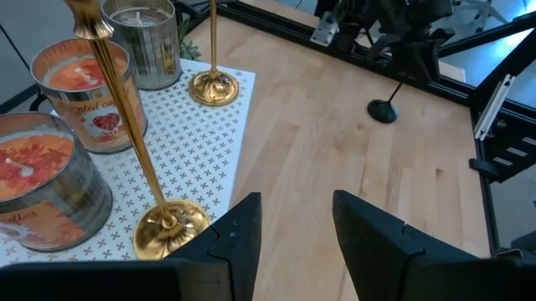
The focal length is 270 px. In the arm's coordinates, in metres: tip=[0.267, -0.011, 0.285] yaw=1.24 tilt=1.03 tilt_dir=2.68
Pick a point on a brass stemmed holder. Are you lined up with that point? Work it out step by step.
Brass stemmed holder: pixel (173, 221)
Going straight down, the gripper lands: below the picture
Offset right in the picture ≈ -0.064 m
Offset up in the picture ≈ 0.042 m
Picture right, in the arm's axes = (cos(yaw), sin(yaw)) = (cos(1.24), sin(1.24)) = (0.325, 0.946)
Picture up, in the arm's axes = (-sin(yaw), cos(yaw)) = (-0.946, 0.325)
Move = offset right × picture right + offset up × picture up = -0.064 × (0.325, 0.946) + 0.042 × (-0.946, 0.325) = (-0.061, -0.047) m
New position = tip + move = (0.267, -0.011) + (-0.061, -0.047) = (0.206, -0.058) m
Length of the move = √((-0.061)² + (-0.047)²) = 0.077 m
Lined up (within 0.02 m)? 0.077 ≥ 0.02, so no
